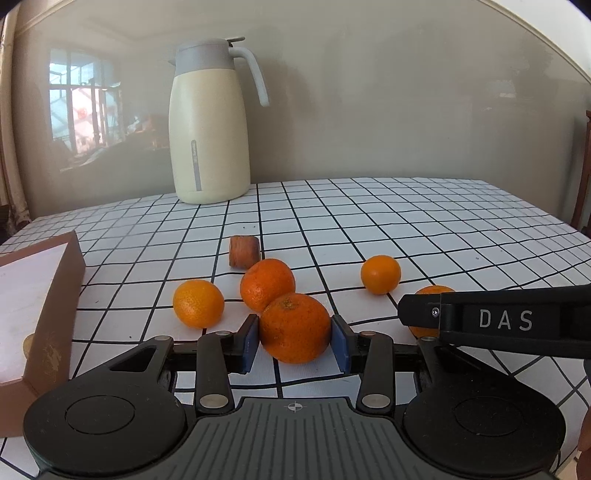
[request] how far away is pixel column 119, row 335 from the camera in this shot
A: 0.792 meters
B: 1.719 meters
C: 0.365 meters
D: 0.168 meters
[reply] D
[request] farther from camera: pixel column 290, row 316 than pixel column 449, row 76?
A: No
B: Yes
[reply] A
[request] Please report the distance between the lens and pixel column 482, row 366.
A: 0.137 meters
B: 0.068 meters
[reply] B
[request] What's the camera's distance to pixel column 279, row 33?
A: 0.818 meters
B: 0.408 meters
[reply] B
